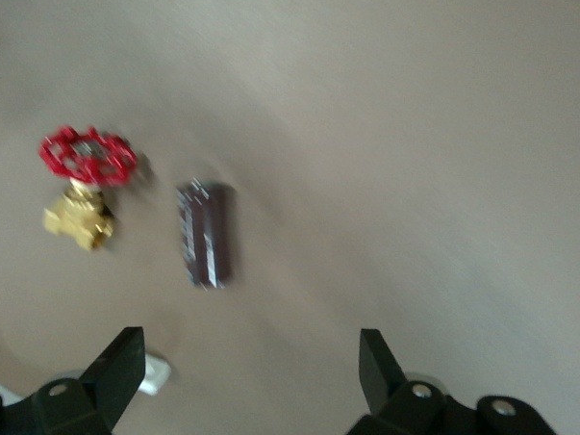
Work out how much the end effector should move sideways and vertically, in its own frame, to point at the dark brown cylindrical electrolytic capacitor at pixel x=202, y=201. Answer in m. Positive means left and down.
+0.033, -0.061
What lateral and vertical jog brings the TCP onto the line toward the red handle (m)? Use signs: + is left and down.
+0.091, -0.086
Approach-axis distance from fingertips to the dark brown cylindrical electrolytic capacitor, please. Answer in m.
0.062
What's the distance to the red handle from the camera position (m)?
0.208
